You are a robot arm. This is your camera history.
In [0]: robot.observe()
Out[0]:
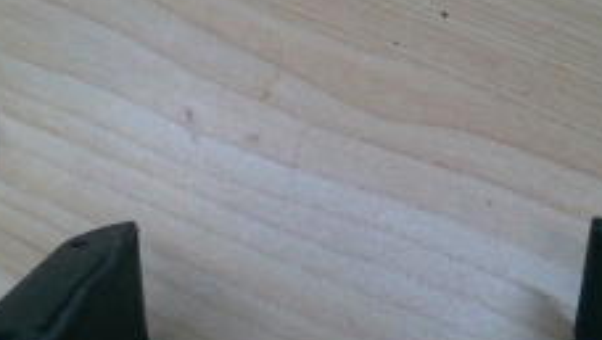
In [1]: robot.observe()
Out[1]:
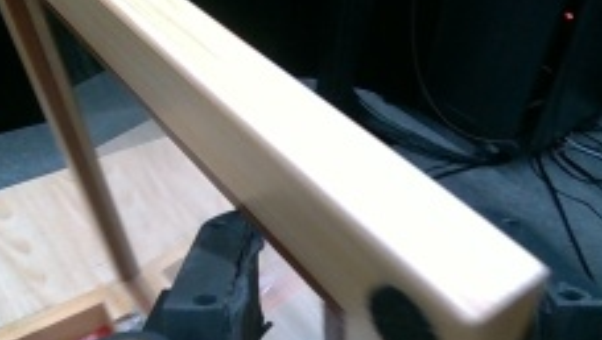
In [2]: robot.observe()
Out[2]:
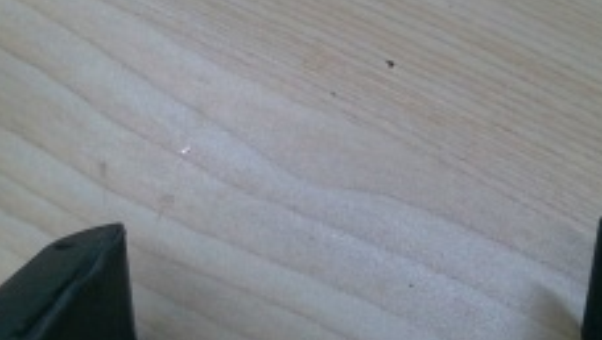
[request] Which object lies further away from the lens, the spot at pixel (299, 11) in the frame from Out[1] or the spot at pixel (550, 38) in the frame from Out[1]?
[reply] The spot at pixel (299, 11) in the frame from Out[1].
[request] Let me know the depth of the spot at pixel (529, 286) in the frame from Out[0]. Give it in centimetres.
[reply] 10.6 centimetres.
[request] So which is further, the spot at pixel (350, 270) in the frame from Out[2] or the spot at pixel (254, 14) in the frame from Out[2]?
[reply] The spot at pixel (254, 14) in the frame from Out[2].
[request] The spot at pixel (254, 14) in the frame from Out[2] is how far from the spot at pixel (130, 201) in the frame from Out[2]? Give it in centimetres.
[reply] 5.7 centimetres.
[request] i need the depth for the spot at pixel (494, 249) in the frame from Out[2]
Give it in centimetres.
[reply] 10.9 centimetres.
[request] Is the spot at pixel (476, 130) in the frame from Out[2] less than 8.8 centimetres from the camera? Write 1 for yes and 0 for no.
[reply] 0
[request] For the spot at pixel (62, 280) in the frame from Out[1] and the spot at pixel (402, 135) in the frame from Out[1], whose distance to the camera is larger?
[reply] The spot at pixel (402, 135) in the frame from Out[1].
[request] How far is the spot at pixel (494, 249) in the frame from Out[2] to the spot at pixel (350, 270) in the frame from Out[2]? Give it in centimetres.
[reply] 2.8 centimetres.
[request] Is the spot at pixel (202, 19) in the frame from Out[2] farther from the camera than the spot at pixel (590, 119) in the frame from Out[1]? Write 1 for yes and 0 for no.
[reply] 0
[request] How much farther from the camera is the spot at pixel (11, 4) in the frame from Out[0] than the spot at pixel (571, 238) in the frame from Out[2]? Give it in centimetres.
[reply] 3.9 centimetres.
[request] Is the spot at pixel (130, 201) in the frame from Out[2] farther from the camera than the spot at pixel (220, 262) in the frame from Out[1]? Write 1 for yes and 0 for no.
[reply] 1
